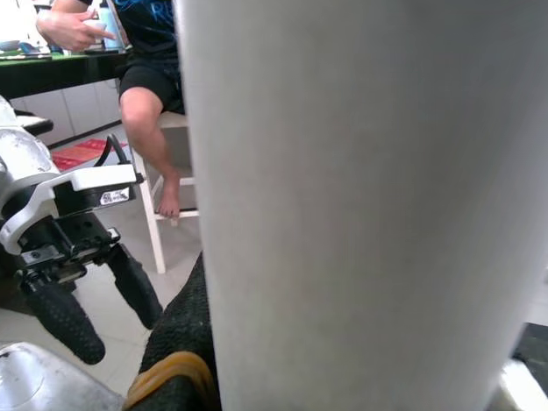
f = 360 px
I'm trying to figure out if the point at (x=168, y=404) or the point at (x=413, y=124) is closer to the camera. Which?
point at (x=413, y=124)

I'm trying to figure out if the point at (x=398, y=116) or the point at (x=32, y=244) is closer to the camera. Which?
point at (x=398, y=116)

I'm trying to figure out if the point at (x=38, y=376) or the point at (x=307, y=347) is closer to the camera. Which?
point at (x=307, y=347)

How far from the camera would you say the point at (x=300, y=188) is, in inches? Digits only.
1.8

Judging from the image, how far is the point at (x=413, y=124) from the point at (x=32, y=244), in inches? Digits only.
11.0

